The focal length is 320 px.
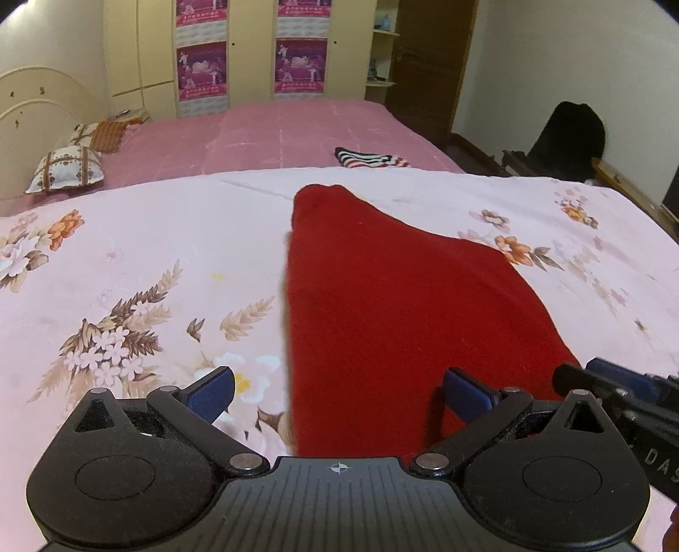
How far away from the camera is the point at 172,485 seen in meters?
0.048

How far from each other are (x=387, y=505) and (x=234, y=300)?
0.778 ft

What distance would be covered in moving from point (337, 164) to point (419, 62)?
2.490 metres

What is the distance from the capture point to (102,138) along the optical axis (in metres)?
1.237

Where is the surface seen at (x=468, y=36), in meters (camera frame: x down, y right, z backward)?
(-2.664, 1.328, -2.263)

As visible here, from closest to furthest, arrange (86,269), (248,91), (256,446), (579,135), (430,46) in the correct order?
1. (256,446)
2. (86,269)
3. (579,135)
4. (248,91)
5. (430,46)

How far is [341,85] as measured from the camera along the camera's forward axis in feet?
7.123

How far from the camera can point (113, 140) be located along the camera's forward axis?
130.2cm

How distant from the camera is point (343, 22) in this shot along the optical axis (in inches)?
69.34

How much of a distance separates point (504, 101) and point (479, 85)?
44.3 centimetres

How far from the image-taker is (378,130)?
1.340m

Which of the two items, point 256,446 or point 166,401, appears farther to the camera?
point 256,446

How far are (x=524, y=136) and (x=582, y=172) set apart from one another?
906 mm

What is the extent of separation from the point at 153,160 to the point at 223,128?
0.370 meters

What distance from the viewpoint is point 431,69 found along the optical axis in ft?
8.295

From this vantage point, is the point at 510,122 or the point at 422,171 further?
the point at 510,122

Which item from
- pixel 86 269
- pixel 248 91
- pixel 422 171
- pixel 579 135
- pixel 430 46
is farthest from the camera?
pixel 430 46

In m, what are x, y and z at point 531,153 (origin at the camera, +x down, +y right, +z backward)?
(-1.106, 1.510, -1.990)

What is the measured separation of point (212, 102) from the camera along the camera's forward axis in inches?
79.16

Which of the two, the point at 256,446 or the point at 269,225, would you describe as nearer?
the point at 256,446

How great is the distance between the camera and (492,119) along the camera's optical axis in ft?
8.441

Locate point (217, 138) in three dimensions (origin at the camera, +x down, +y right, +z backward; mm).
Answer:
(-678, -533, -1193)

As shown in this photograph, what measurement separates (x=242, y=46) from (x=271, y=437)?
8.438ft
